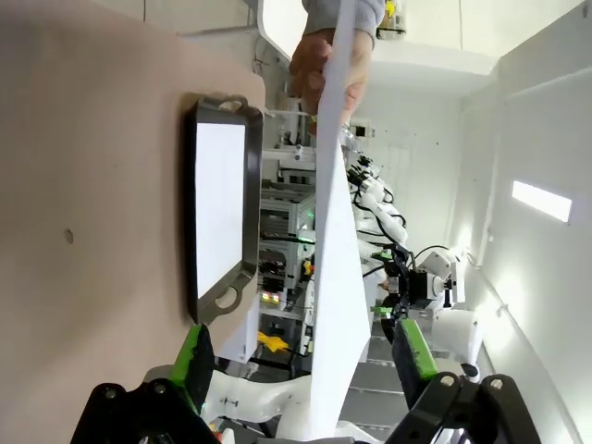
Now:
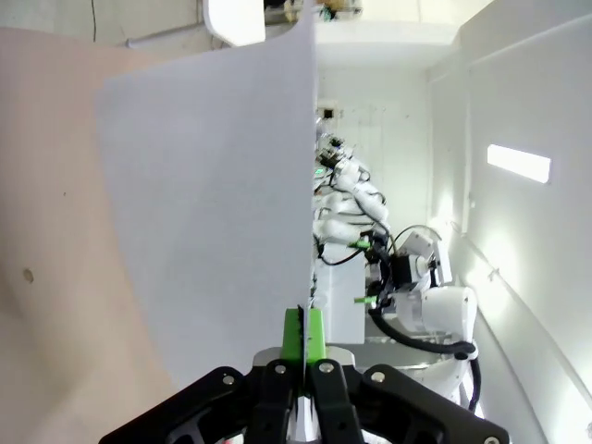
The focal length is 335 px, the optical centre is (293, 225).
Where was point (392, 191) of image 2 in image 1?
[413, 216]
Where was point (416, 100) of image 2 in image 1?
[448, 128]
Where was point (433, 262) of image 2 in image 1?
[449, 282]
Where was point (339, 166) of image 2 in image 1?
[365, 183]
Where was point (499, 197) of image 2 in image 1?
[517, 233]
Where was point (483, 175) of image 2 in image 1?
[505, 209]
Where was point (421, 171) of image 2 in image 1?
[444, 199]
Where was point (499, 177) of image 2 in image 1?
[520, 213]
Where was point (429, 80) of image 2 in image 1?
[463, 110]
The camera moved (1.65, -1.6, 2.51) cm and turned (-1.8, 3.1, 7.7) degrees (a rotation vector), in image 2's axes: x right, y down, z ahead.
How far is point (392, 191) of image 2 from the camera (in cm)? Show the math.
Same point in image 1: (413, 216)
Lens distortion: small
Corrected for the turn = (413, 216) rotated by (1.8, -3.1, -7.7) degrees = (390, 191)
Shift in x = 390 − 392 = -2 px, too small to triangulate
Depth by eye ≈ 511.0 cm
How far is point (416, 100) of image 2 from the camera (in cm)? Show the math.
Same point in image 1: (448, 128)
Lens distortion: too large to triangulate
Depth by eye ≈ 462.5 cm
